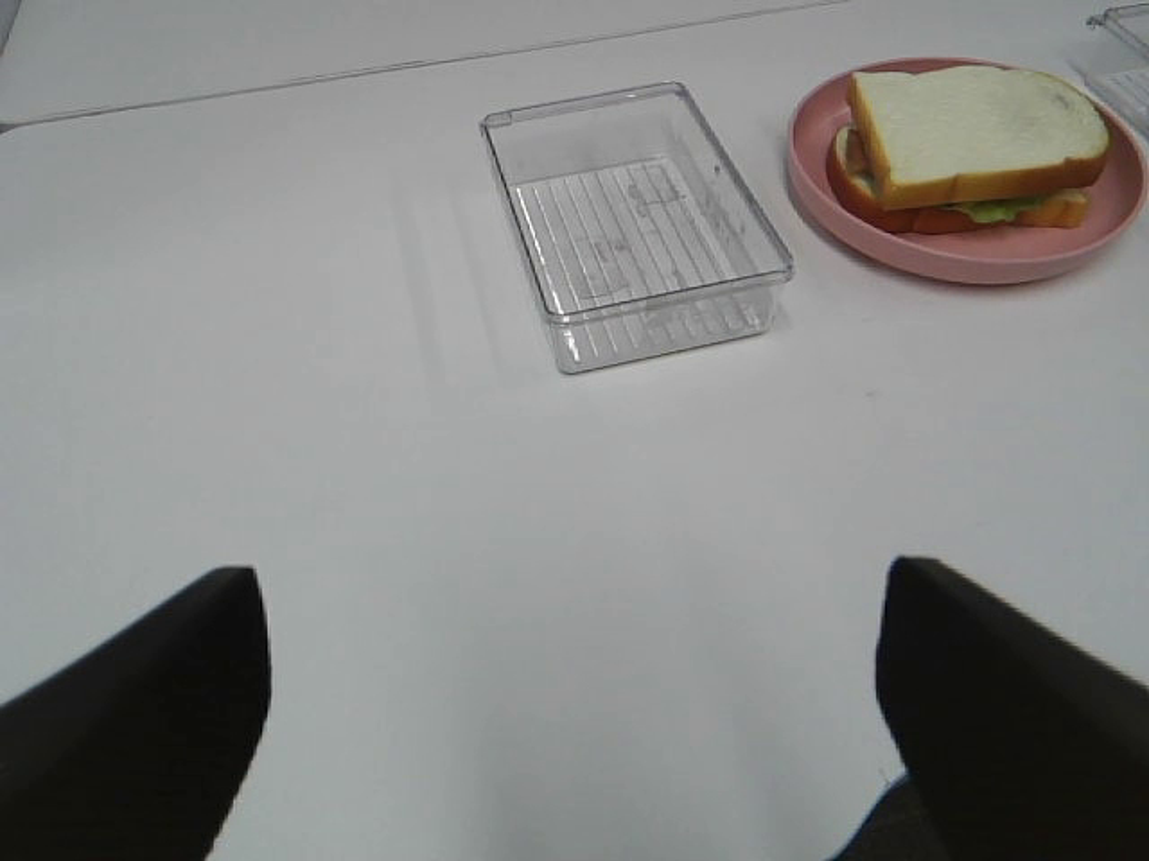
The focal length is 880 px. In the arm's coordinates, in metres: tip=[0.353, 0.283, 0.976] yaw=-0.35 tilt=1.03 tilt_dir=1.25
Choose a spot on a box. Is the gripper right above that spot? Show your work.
Box: at (652, 252)
Where the gripper would land: below the picture
Error right in the picture: about 0.042 m
Error up in the picture: about 0.351 m
Picture right, in the arm's axes = (cos(yaw), sin(yaw)) = (cos(-0.35), sin(-0.35)) = (0.939, -0.343)
Picture up, in the arm's axes = (-sin(yaw), cos(yaw)) = (0.343, 0.939)
Move = error right * picture right + error up * picture up = 0.042 * (0.939, -0.343) + 0.351 * (0.343, 0.939) = (0.160, 0.315) m
New position = tip + move = (0.353, 0.283) + (0.160, 0.315) = (0.513, 0.598) m
Length of the move = sqrt(0.160^2 + 0.315^2) = 0.353 m
Lined up (within 0.02 m)? 0.353 >= 0.02, so no
